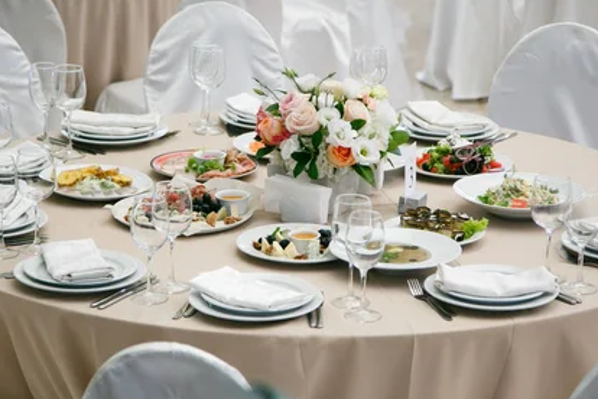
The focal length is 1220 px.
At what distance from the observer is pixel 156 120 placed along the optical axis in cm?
330

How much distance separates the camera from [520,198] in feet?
8.96

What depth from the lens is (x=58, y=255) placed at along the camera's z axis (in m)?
2.34

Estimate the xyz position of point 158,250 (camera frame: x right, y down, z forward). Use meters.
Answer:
(-0.29, 0.10, 2.48)

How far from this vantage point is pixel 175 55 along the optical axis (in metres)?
4.21

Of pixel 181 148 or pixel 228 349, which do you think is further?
pixel 181 148

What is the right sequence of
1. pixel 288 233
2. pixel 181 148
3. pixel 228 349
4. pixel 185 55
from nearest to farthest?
pixel 228 349 → pixel 288 233 → pixel 181 148 → pixel 185 55

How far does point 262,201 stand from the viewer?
2811 millimetres

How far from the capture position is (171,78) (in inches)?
166

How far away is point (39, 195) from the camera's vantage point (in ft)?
8.19

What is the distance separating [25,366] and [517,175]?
1.25 metres

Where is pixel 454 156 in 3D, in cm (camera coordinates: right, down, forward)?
(38, -11, 302)

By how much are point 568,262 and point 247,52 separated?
6.48 feet

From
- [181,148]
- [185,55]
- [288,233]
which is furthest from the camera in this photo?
[185,55]

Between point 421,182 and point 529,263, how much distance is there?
588mm

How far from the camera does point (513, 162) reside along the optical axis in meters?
3.12

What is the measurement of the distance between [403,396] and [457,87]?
4607 millimetres

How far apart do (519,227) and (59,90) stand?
3.97ft

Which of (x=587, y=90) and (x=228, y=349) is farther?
(x=587, y=90)

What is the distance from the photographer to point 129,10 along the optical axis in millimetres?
5005

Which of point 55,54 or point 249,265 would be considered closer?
point 249,265

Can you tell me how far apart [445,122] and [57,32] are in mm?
1834

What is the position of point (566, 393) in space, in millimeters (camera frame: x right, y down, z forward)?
(502, 364, 2287)
